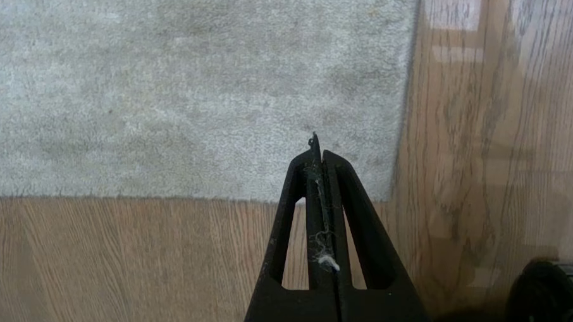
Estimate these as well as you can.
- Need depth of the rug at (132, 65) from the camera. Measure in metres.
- Roughly 0.455 metres
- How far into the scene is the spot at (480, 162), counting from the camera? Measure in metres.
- Roughly 0.490 metres
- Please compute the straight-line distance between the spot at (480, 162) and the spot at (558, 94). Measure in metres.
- Roughly 0.110 metres
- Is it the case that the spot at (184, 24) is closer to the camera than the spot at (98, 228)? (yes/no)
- Yes
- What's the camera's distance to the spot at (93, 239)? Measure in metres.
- Roughly 0.547 metres
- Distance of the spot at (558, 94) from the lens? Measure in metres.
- Roughly 0.461 metres
